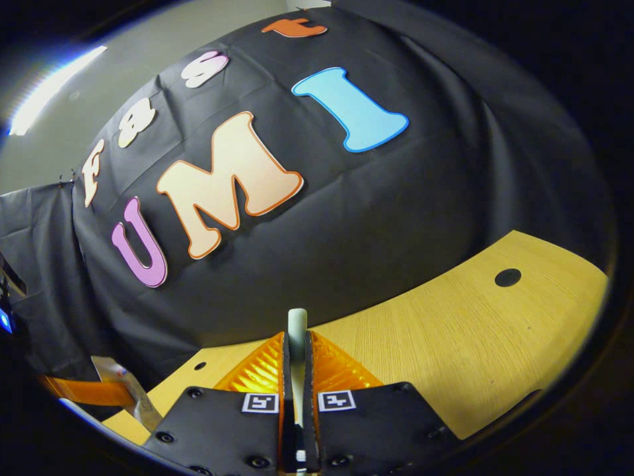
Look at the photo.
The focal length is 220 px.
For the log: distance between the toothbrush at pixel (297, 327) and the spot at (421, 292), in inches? Best guess: 14.1in.
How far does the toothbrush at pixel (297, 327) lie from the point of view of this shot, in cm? Estimated at 12.5cm.
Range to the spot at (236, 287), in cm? 54.3cm from the camera.
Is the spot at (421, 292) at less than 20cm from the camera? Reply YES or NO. NO
